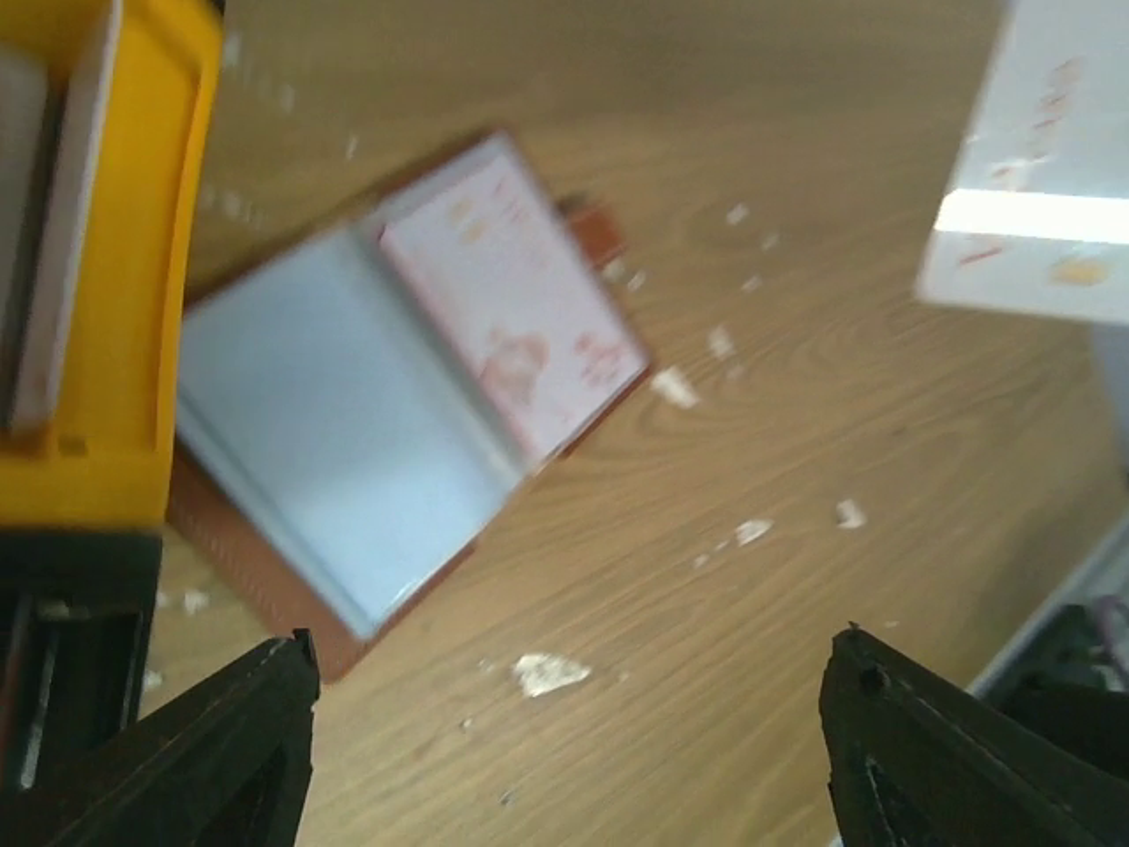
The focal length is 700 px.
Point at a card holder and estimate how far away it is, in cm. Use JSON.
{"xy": [380, 415], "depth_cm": 19.9}
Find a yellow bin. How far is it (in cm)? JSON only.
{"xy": [150, 265], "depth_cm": 14.6}
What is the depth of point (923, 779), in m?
0.07
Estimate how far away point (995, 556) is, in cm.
40.1
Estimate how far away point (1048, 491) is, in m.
0.45
